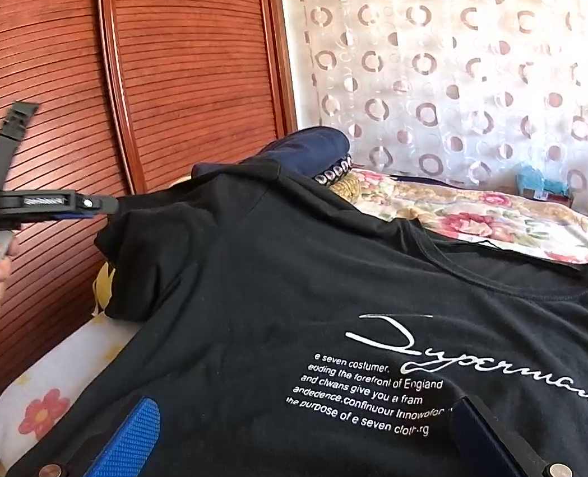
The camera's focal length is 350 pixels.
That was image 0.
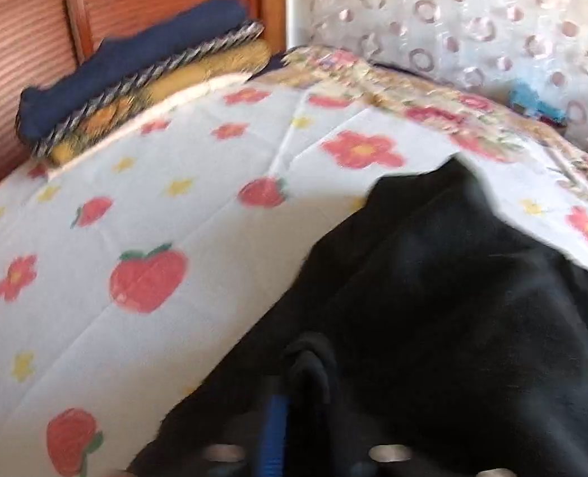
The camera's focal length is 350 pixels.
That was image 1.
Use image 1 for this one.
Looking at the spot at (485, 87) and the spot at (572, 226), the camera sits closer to the spot at (572, 226).
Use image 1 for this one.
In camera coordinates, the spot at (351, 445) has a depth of 70 millimetres.
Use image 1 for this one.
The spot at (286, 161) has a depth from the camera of 264 millimetres.
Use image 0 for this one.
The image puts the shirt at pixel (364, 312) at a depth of 262 millimetres.
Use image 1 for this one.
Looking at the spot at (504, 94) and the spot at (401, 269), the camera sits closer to the spot at (401, 269).
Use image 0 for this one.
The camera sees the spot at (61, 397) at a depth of 224 millimetres.
